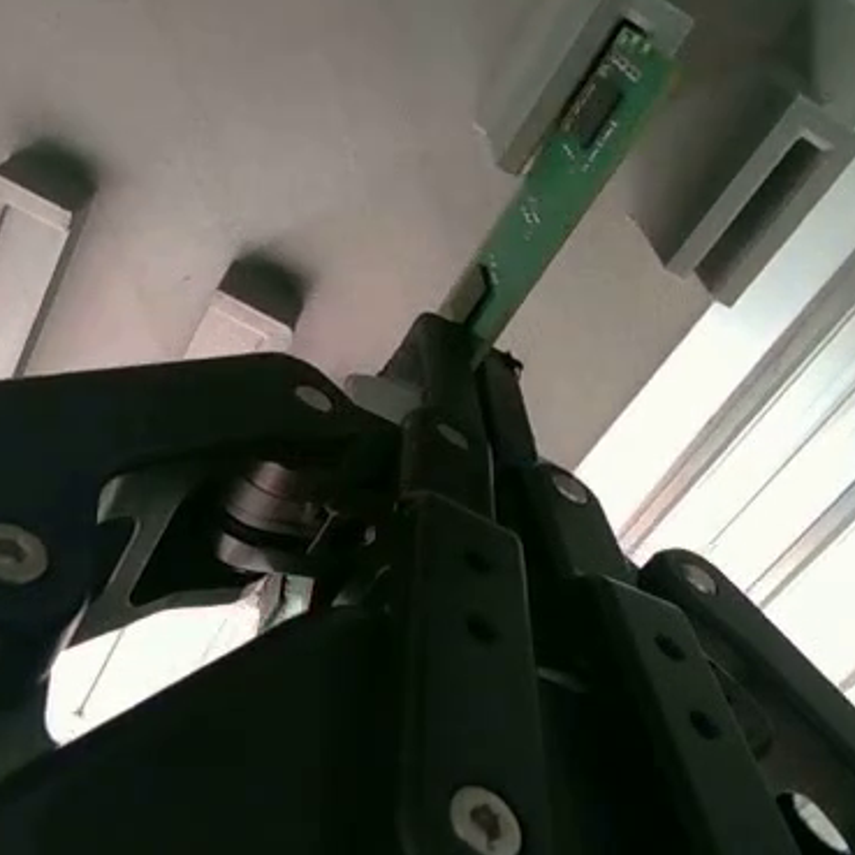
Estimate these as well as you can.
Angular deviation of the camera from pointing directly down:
32°
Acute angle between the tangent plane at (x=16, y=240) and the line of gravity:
85°
